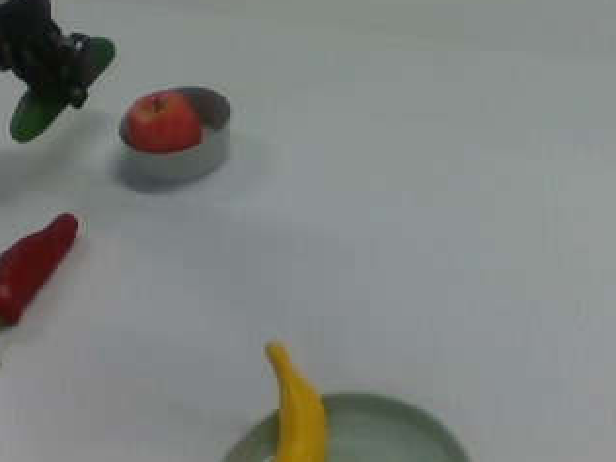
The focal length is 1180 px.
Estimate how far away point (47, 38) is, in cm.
113.3
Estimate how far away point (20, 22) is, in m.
1.104
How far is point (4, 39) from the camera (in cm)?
111.3
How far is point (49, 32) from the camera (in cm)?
113.9
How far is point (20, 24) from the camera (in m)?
1.105
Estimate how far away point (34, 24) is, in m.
1.115
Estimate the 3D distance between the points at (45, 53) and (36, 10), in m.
0.056
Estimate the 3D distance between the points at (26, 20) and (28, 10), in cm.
1.0
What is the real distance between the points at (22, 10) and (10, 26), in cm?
1.9
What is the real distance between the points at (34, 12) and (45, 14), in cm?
1.8
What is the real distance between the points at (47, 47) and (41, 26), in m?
0.026
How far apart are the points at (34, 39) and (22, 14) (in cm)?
4.5
